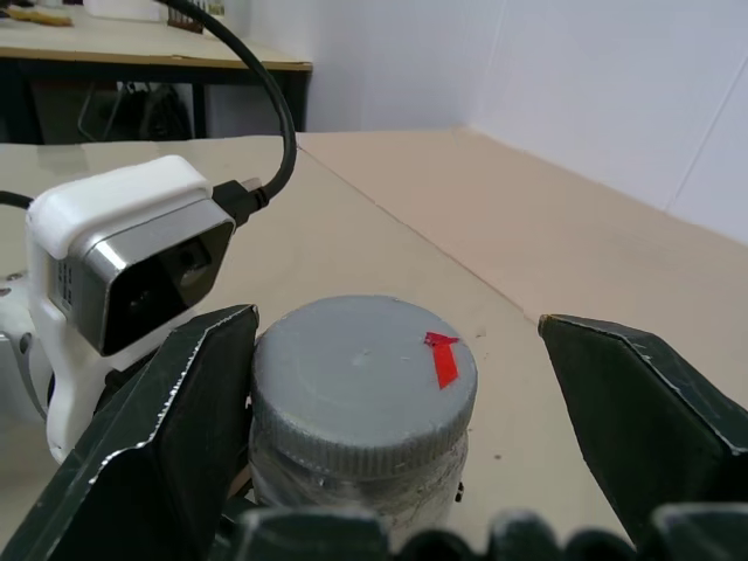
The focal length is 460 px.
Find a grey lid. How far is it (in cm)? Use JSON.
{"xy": [348, 400], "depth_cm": 7.7}
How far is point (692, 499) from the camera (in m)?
0.06
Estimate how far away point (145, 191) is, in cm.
11.9
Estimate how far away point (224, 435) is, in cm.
8.4
